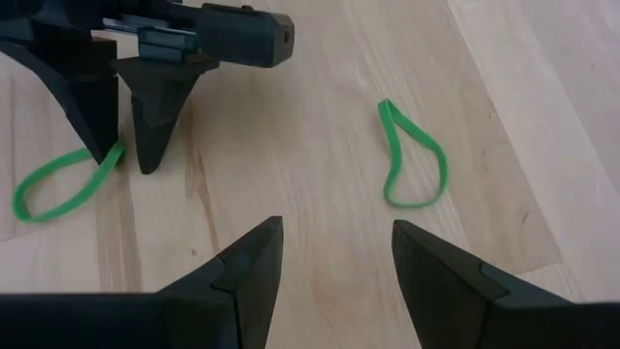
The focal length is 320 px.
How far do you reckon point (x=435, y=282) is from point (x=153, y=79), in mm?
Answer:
153 mm.
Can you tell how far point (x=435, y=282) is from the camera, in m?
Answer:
0.08 m.
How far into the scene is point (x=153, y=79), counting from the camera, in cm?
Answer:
15 cm.
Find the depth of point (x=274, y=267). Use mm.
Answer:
87 mm.
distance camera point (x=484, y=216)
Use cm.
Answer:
18 cm.
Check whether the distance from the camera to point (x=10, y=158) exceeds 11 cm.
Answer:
Yes.
